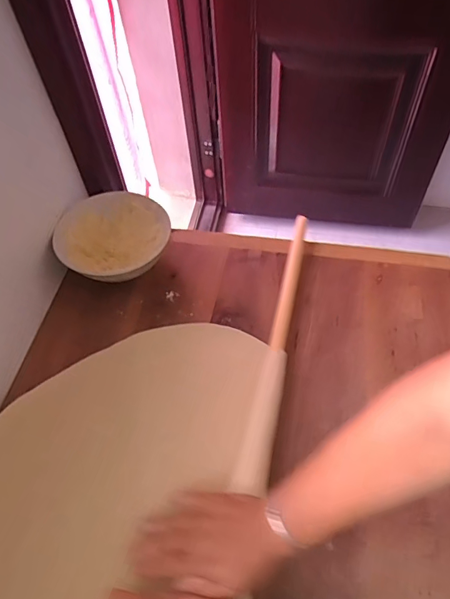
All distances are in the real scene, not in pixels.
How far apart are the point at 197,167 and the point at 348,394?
1339 mm

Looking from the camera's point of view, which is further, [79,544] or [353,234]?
[353,234]

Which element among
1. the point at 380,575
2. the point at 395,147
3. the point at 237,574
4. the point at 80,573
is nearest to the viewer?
the point at 237,574

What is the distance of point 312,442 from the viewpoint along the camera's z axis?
0.51m

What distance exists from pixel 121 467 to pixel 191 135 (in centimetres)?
134.2

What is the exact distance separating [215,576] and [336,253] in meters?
0.49

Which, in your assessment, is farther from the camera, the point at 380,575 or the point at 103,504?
the point at 103,504

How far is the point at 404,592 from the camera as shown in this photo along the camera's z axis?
39.3 cm

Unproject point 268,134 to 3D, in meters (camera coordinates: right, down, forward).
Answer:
(0.152, -0.545, 1.508)

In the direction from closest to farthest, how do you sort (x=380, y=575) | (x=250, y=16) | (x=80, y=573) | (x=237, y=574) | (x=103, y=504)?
(x=237, y=574)
(x=380, y=575)
(x=80, y=573)
(x=103, y=504)
(x=250, y=16)

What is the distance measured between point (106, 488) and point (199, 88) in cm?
136.4

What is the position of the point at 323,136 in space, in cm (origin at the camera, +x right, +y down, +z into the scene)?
(34.2, -54.7, 152.0)

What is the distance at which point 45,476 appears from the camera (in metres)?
0.50

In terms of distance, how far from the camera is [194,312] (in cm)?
62.4

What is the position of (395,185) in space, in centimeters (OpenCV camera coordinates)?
(68.2, -44.7, 172.2)

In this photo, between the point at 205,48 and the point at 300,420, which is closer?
the point at 300,420

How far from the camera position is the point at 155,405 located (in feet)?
1.82

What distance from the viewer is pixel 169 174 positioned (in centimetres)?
184.4

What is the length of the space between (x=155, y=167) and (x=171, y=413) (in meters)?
1.46

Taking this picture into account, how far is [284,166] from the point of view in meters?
1.60

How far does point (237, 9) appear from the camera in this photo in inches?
52.84

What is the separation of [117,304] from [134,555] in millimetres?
339

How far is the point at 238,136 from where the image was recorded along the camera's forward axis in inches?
59.92
